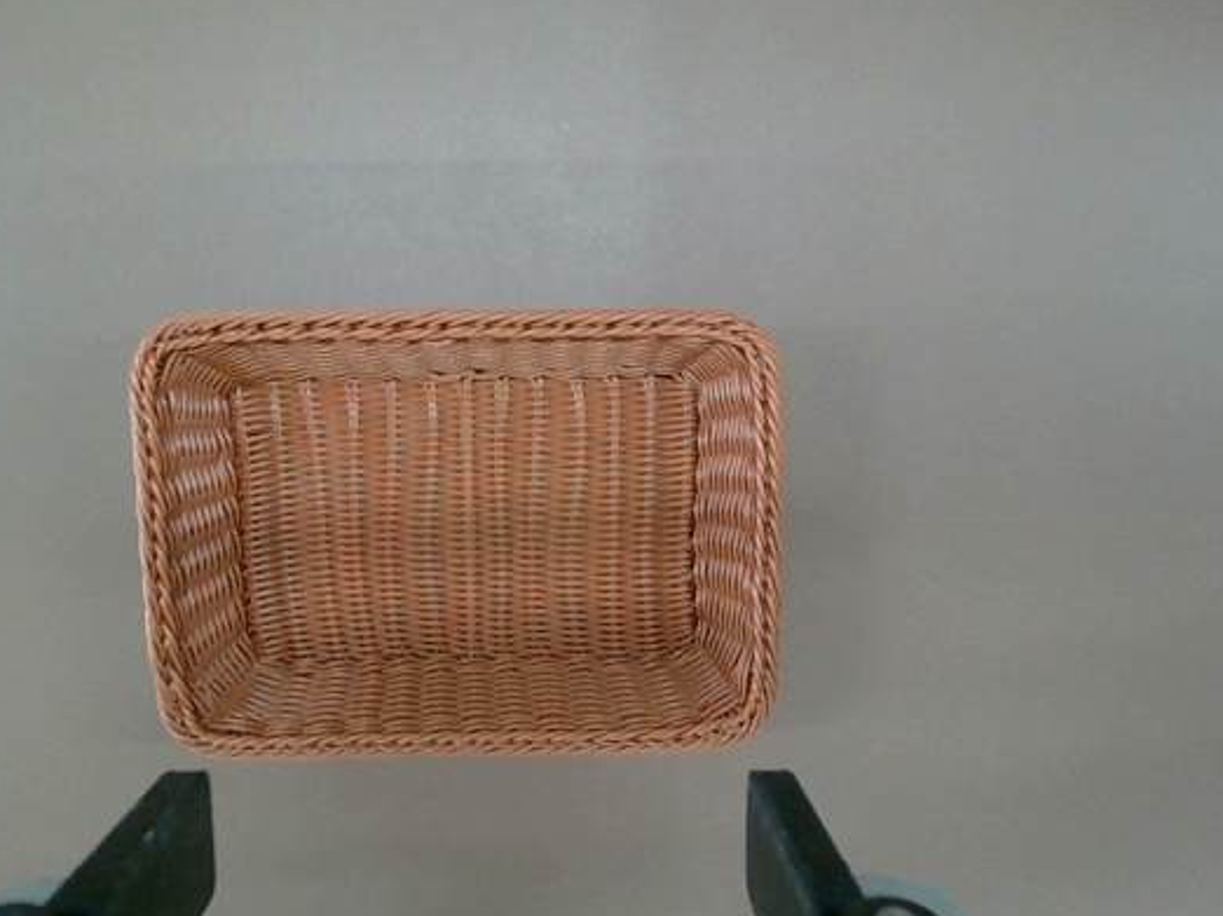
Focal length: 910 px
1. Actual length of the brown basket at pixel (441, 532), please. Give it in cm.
33.7 centimetres
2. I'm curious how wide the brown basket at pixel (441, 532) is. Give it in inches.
9.4 inches
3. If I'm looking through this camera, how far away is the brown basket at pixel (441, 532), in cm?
54.4 centimetres
